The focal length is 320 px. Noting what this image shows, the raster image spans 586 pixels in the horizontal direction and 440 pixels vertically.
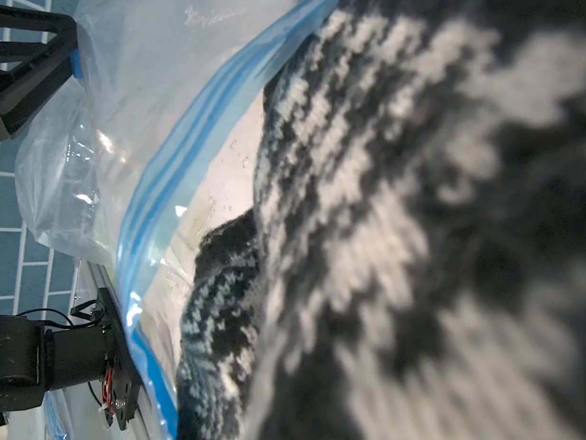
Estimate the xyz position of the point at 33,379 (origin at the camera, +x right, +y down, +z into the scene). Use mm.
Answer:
(-262, 151, 365)

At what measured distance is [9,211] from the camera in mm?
571

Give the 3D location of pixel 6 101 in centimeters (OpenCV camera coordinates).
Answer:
(-16.0, -6.3, 20.0)

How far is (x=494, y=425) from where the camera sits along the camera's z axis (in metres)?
0.04

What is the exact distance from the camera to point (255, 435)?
54 millimetres

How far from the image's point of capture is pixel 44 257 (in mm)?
624

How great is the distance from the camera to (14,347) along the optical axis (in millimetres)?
365

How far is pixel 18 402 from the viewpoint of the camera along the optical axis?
14.59 inches

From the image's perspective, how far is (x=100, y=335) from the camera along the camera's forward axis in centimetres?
43.2

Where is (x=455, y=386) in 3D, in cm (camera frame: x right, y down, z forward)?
(2.1, 2.0, 4.0)

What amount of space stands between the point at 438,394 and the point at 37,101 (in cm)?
25.9

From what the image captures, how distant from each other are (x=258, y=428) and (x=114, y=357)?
43.8 centimetres

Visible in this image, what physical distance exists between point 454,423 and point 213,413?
0.169ft

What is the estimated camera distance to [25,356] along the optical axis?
0.37 m

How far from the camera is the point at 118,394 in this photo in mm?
410
